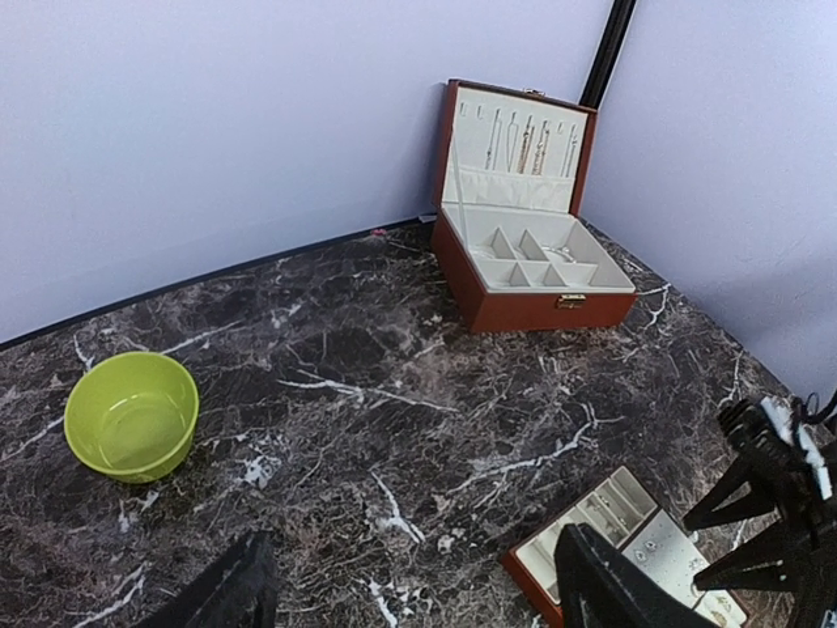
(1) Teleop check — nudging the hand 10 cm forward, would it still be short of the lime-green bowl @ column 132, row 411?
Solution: Yes
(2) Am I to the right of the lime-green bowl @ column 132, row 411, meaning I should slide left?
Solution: Yes
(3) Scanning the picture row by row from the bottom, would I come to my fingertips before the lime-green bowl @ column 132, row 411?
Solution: Yes
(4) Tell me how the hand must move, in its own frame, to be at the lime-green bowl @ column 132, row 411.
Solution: Left 23.7 cm, down 12.0 cm and forward 20.2 cm
